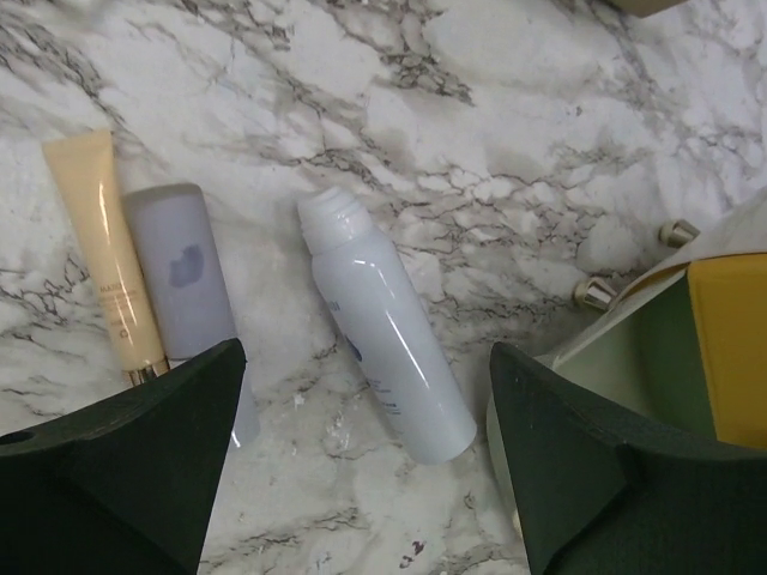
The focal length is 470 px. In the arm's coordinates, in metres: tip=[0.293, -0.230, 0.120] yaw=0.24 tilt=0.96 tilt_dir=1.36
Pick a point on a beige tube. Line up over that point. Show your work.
Beige tube: at (80, 161)
Spot straight below the gripper: (263, 323)
Offset right in the picture ≈ -0.077 m
Offset up in the picture ≈ 0.070 m
Picture right, in the arm's axes = (cos(yaw), sin(yaw)) = (cos(0.24), sin(0.24)) = (0.971, 0.238)
Picture up, in the arm's axes = (-sin(yaw), cos(yaw)) = (-0.238, 0.971)
Move = offset right × picture right + offset up × picture up = -0.077 × (0.971, 0.238) + 0.070 × (-0.238, 0.971) = (-0.091, 0.050) m
Target = tip + move = (0.293, -0.230) + (-0.091, 0.050) = (0.202, -0.180) m
Length of the move = √((-0.091)² + 0.050²) = 0.104 m
Lined up to begin with (within 0.02 m)? 0.104 ≥ 0.02, so no
